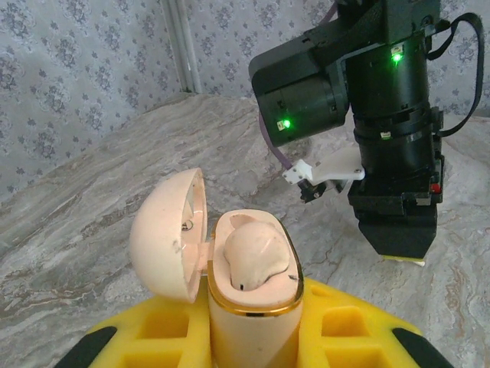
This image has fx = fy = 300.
- What horizontal direction, left or right, takes the lid to the pale beige earbud in this picture?
= right
- Do you think the pale beige earbud is too wide for the gripper fingers if they open to 3cm?
= no
